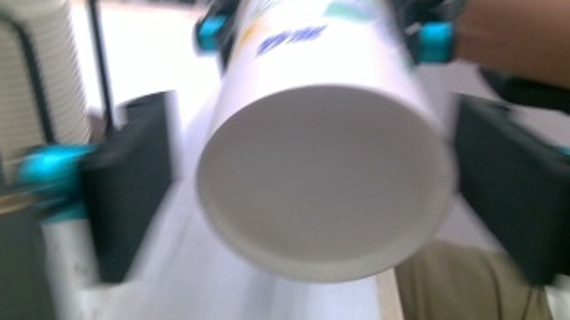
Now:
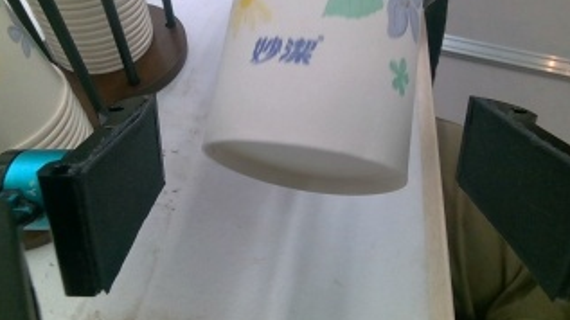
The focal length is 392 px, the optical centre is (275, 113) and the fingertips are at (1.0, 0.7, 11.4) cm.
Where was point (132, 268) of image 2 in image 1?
out of view
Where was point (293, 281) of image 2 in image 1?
out of view
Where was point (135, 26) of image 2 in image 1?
[71, 132]
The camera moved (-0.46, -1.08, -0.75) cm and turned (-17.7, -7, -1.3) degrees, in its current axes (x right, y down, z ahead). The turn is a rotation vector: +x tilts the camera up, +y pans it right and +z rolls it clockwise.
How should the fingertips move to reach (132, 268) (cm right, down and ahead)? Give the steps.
Match in image 1: out of view, so can't triangulate
Depth by eye ≈ 20.0 cm
Right of the camera = (x - centre x) × depth / focal length = (132 - 275) × 20.0 / 392 = -7.3 cm
Down from the camera = (y - centre y) × depth / focal length = (268 - 113) × 20.0 / 392 = 7.9 cm
From the fingertips = (right, down, depth) - fingertips = (-7.3, 7.9, 20.0) - (1.0, 0.7, 11.4) = (-8.3, 7.2, 8.6) cm
Between the fingers? no
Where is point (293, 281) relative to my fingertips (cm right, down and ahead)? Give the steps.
Match in image 1: out of view, so can't triangulate
Depth by eye ≈ 19.9 cm
Right of the camera = (x - centre x) × depth / focal length = (293 - 275) × 19.9 / 392 = 0.9 cm
Down from the camera = (y - centre y) × depth / focal length = (281 - 113) × 19.9 / 392 = 8.5 cm
From the fingertips = (right, down, depth) - fingertips = (0.9, 8.5, 19.9) - (1.0, 0.7, 11.4) = (-0.1, 7.8, 8.5) cm
Between the fingers? no
